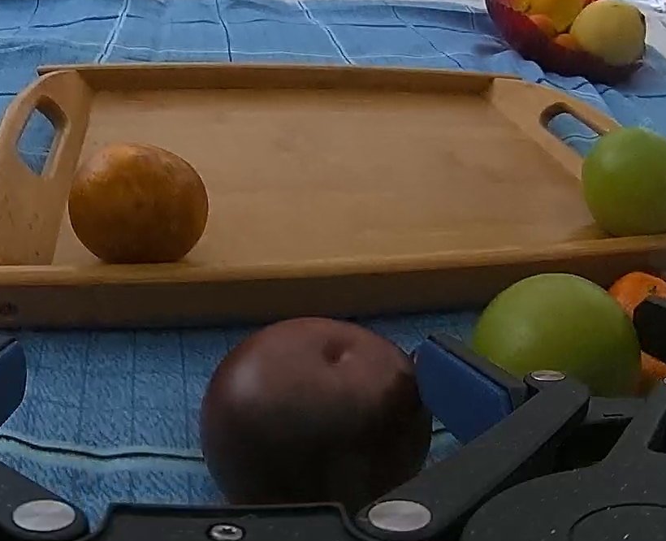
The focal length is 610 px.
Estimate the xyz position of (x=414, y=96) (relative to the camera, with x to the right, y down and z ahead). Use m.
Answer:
(0.064, -0.129, 0.442)

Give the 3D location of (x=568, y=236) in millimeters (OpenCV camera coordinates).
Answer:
(123, -14, 300)

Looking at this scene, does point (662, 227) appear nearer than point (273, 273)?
No

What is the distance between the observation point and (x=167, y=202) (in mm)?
204

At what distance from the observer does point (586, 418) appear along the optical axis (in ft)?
0.305

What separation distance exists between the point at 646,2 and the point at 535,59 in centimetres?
95.2

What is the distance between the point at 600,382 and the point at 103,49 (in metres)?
0.462

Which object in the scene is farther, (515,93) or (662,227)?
(515,93)

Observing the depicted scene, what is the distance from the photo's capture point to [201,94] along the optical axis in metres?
0.396

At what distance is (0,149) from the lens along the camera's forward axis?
237 mm

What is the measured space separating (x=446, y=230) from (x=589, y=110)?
176 millimetres

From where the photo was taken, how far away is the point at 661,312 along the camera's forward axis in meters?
0.167

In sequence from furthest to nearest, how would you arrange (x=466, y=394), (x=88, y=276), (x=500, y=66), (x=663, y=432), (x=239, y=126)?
(x=500, y=66) > (x=239, y=126) > (x=88, y=276) > (x=466, y=394) > (x=663, y=432)

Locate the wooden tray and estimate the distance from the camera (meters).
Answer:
(310, 161), 0.332 meters

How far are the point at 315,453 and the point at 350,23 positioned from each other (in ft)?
1.959

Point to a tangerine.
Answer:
[644,291]

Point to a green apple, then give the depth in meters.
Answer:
[633, 179], 0.269 meters

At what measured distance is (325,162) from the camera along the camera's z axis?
1.095 feet

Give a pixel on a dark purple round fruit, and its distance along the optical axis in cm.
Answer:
(315, 410), 14.0 cm

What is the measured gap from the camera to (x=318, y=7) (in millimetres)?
675

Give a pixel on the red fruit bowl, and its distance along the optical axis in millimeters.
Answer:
(503, 10), 612 millimeters

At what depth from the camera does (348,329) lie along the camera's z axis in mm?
165
